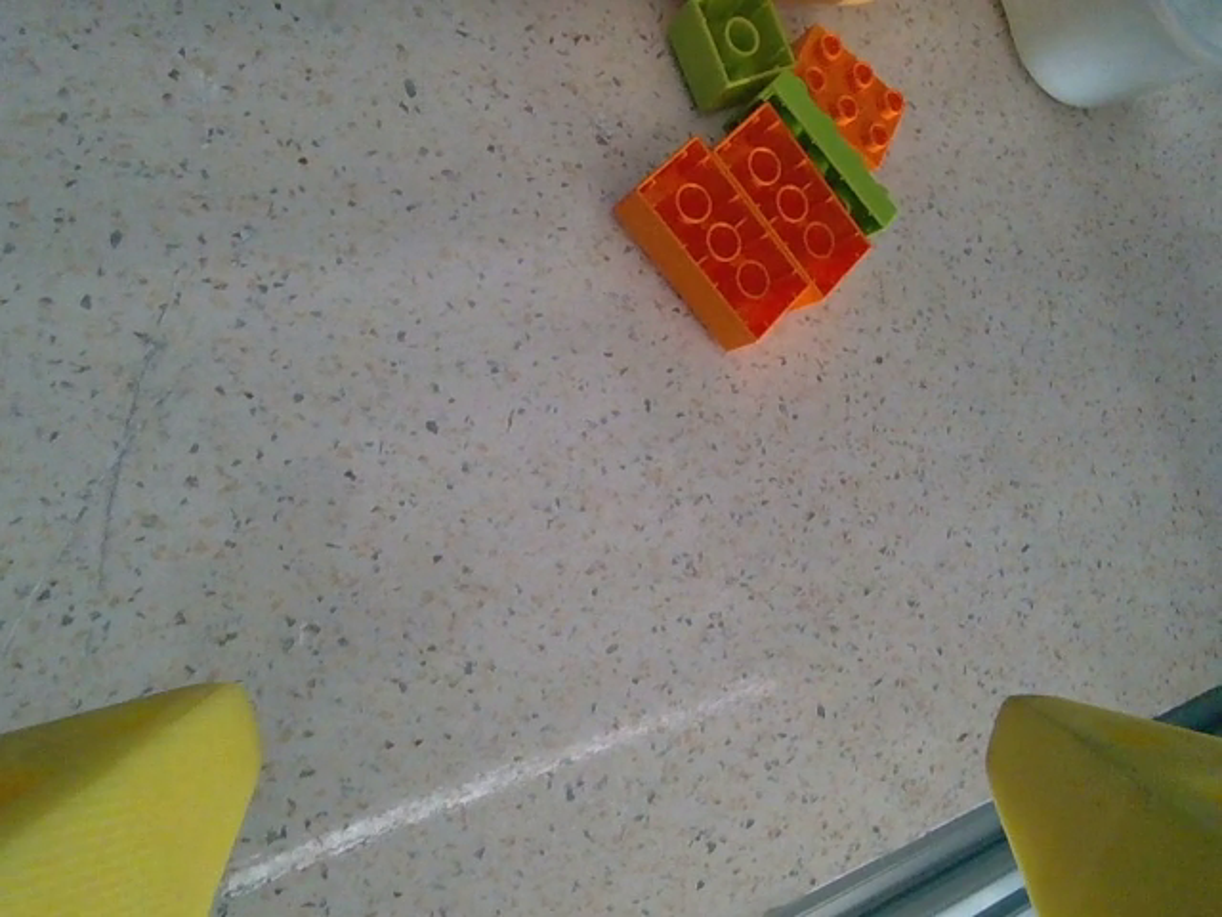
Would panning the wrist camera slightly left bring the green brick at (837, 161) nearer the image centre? no
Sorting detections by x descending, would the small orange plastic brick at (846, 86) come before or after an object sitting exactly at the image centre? before
